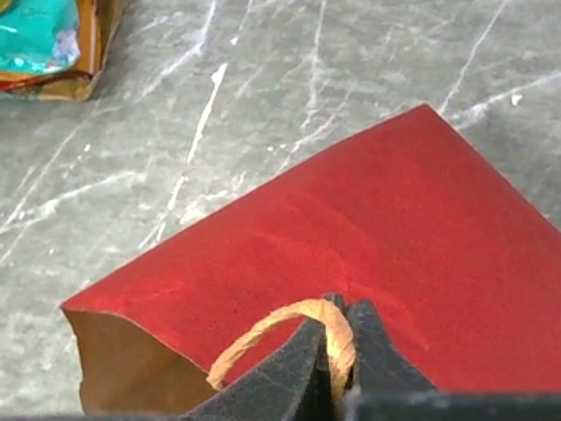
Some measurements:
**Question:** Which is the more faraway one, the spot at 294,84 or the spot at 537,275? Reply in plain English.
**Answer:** The spot at 294,84 is the farther one.

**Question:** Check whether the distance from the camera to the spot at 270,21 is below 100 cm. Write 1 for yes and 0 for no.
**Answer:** 1

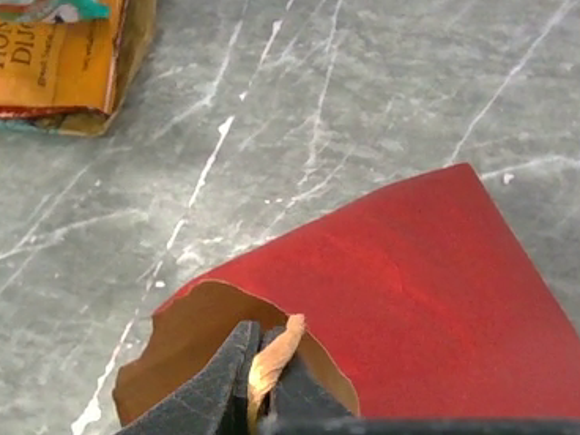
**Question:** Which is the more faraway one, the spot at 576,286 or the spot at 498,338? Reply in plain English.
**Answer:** The spot at 576,286 is the farther one.

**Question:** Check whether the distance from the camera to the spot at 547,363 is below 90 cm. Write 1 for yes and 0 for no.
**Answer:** 1

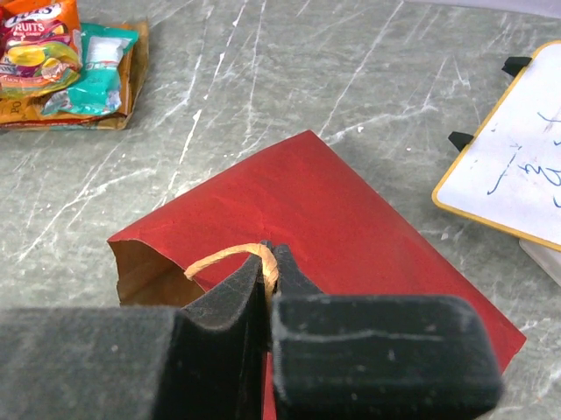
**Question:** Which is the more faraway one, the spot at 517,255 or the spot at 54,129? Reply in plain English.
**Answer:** The spot at 54,129 is the farther one.

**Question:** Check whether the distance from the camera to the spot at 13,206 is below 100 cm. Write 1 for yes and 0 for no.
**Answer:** 1

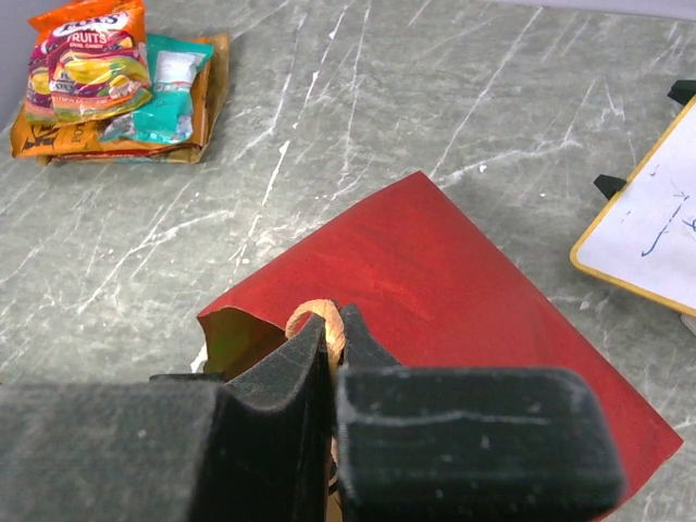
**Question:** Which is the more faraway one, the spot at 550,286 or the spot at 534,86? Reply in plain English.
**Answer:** The spot at 534,86 is the farther one.

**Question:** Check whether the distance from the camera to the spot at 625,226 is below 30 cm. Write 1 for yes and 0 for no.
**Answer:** 0

